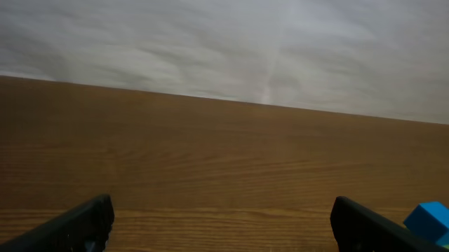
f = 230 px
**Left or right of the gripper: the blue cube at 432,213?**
right

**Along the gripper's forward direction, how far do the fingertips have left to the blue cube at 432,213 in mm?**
111 mm

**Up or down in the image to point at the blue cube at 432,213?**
down

